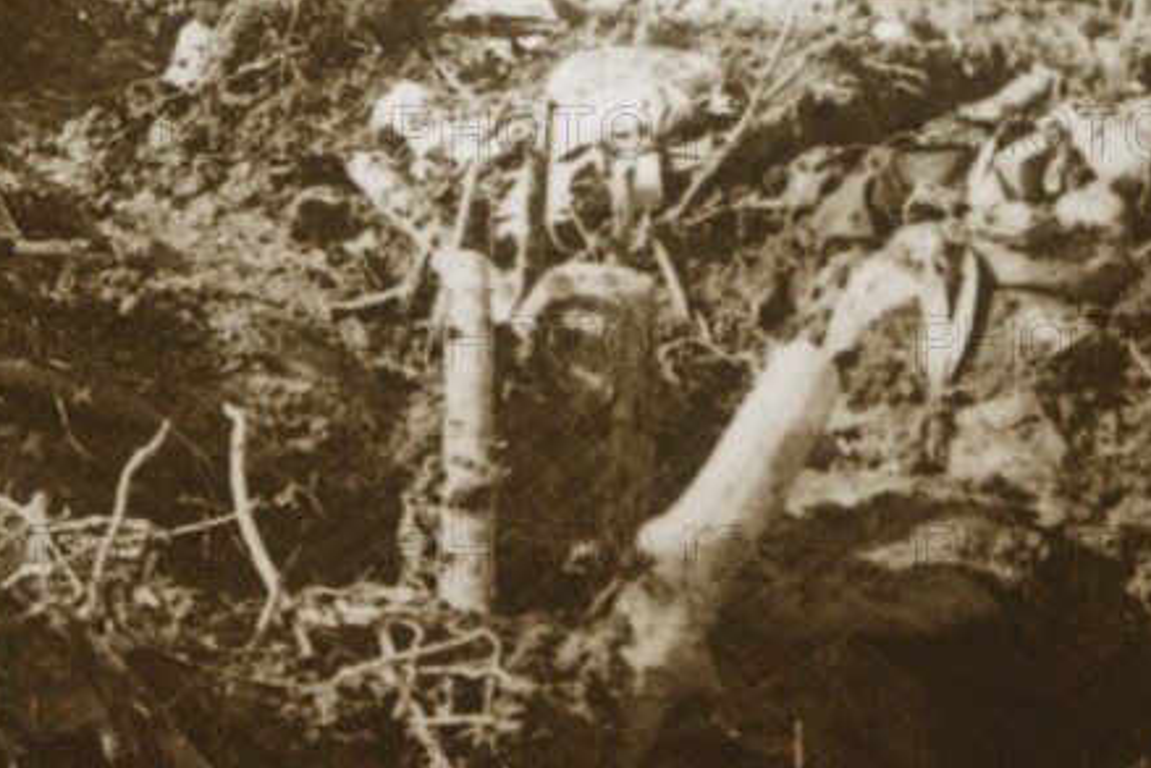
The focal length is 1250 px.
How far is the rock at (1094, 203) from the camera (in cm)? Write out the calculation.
Edges: (1052, 207), (1126, 207)
Real size ≈ 26.5 cm
Size in the image = 1126 - 1052 = 74 px
Distance = focal length · real size / size in the image = 1250 · 26.5 / 74 = 447.6 cm
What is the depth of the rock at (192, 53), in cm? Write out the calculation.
Edges: (202, 20), (180, 88)
Real size ≈ 29.3 cm
Size in the image = √((202 - 180)² + (88 - 20)²) = 71 px
Distance = focal length · real size / size in the image = 1250 · 29.3 / 71 = 515.8 cm
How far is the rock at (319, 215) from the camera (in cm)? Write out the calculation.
Edges: (291, 223), (356, 223)
Real size ≈ 23.2 cm
Size in the image = 356 - 291 = 65 px
Distance = focal length · real size / size in the image = 1250 · 23.2 / 65 = 446.2 cm
